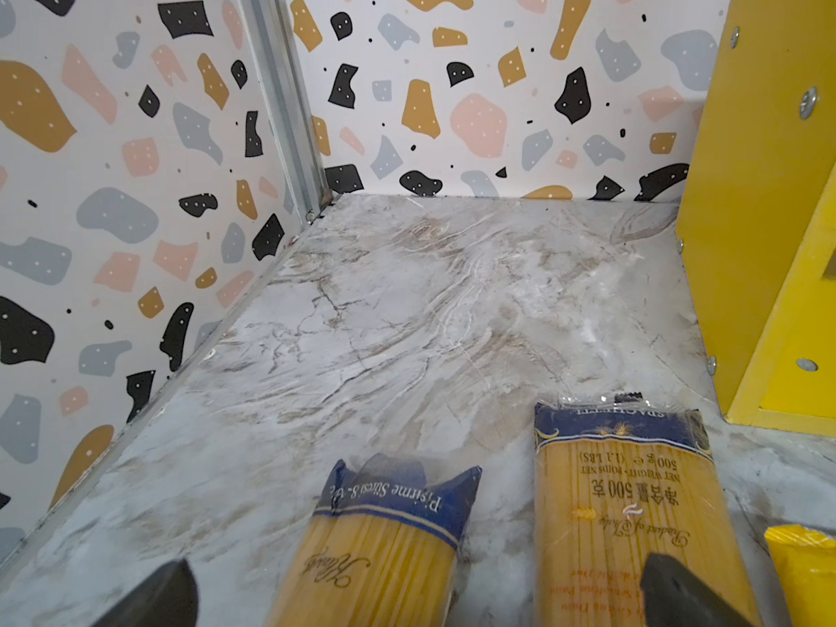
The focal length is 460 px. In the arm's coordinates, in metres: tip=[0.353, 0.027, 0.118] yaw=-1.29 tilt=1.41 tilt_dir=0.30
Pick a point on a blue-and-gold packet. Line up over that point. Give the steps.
Blue-and-gold packet: pixel (378, 606)
Going straight down, the gripper lands: below the image
Offset right in the image: about -0.020 m
Offset up in the image: about 0.031 m
Image right, in the arm's axes = (cos(yaw), sin(yaw)) = (cos(-1.29), sin(-1.29)) = (0.277, -0.961)
Image up, in the arm's axes = (-sin(yaw), cos(yaw)) = (0.961, 0.277)
Move = offset right * image right + offset up * image up = -0.020 * (0.277, -0.961) + 0.031 * (0.961, 0.277) = (0.024, 0.028) m
Target = tip + move = (0.353, 0.027) + (0.024, 0.028) = (0.377, 0.055) m
Length of the move = sqrt(0.024^2 + 0.028^2) = 0.037 m
Lined up to begin with (within 0.02 m)? 0.037 >= 0.02, so no
